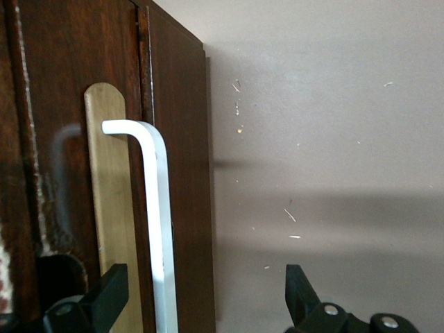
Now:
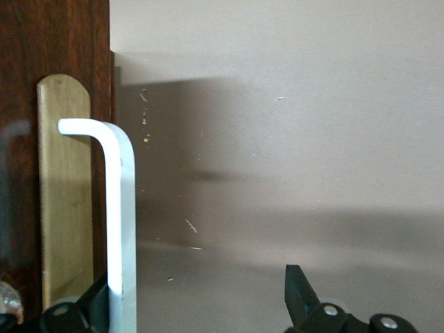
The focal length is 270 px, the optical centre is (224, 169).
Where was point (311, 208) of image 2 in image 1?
[423, 194]
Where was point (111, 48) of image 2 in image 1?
[198, 39]
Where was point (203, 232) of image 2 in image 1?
[303, 221]
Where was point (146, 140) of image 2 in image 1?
[239, 131]
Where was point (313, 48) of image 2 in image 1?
[432, 26]
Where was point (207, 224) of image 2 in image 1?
[306, 213]
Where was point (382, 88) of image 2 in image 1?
out of view
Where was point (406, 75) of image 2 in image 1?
out of view
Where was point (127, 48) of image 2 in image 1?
[216, 37]
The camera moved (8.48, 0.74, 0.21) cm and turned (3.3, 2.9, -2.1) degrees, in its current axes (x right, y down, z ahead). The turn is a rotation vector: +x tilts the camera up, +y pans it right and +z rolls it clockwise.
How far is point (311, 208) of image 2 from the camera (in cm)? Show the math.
Same point in image 1: (423, 194)
Lens distortion: small
With the camera's turn undone = (423, 194) rotated by (-3.3, -2.9, 2.1) degrees = (403, 215)
Parallax in x = 403 − 311 = 92 px
Pixels from centre = 403 − 224 = 179 px
Depth = (focal length × move right − pixels from centre × move ahead) ÷ parallax = (270 × 8.48 − 179 × 0.21) ÷ 92 = (2289.6 − 37.59) ÷ 92 = 2252.01 ÷ 92 = 24.5 cm
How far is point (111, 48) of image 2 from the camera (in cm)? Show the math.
Same point in image 1: (198, 39)
Lens distortion: small
With the camera's turn undone = (198, 39) rotated by (-3.3, -2.9, 2.1) degrees = (189, 56)
Parallax in x = 189 − 111 = 78 px
Pixels from centre = 189 − 224 = -35 px
Depth = (focal length × move right − pixels from centre × move ahead) ÷ parallax = (270 × 8.48 − (-35) × 0.21) ÷ 78 = (2289.6 − (-7.35)) ÷ 78 = 2296.95 ÷ 78 = 29.4 cm
